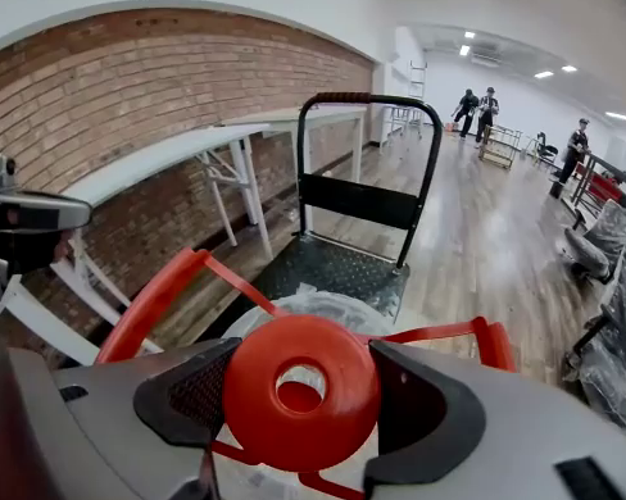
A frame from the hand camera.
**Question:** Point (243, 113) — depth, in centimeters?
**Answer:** That's 105.3 cm.

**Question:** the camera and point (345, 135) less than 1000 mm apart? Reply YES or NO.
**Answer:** NO

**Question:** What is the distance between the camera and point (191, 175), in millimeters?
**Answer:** The camera is 946 mm from point (191, 175).

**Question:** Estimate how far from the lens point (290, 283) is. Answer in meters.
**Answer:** It's 0.800 m away.

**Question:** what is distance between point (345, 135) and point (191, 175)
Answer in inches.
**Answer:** Roughly 82.8 in in a straight line.

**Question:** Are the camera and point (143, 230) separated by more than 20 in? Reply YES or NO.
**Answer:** YES

